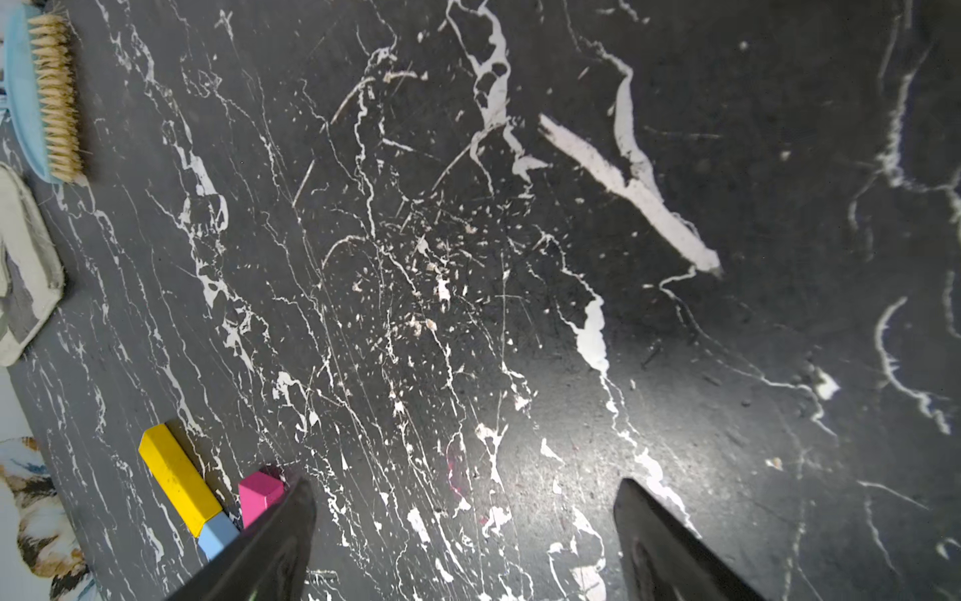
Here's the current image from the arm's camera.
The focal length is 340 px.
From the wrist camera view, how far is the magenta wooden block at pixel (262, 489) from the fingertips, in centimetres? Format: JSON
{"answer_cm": 20.6}

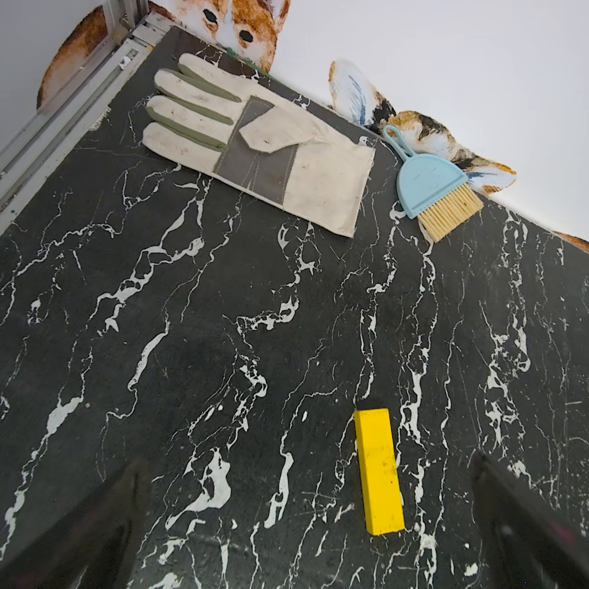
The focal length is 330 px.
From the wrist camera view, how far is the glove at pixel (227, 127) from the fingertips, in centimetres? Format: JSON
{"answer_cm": 35.7}

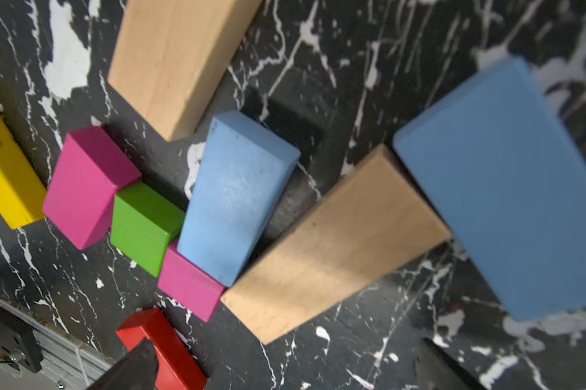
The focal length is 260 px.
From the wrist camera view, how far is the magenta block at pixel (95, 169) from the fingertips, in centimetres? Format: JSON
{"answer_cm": 10.6}

